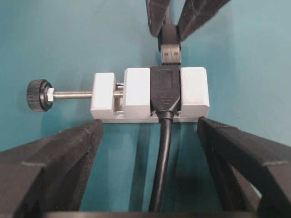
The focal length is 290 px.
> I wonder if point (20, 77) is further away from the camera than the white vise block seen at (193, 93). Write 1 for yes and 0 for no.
1
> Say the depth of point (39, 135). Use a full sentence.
The camera sees point (39, 135) at a depth of 16.7 cm.
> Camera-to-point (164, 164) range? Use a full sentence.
The estimated depth of point (164, 164) from the camera is 14.5 cm.
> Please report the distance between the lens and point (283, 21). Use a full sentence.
Point (283, 21) appears at a camera distance of 18.5 cm.
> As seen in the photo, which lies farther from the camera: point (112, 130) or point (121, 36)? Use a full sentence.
Of point (112, 130) and point (121, 36), the camera is farther from point (121, 36).
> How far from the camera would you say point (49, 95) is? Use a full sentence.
The distance between the lens and point (49, 95) is 15.6 cm.
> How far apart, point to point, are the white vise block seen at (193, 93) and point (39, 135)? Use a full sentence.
Taking depth into account, the white vise block seen at (193, 93) and point (39, 135) are 9.1 cm apart.
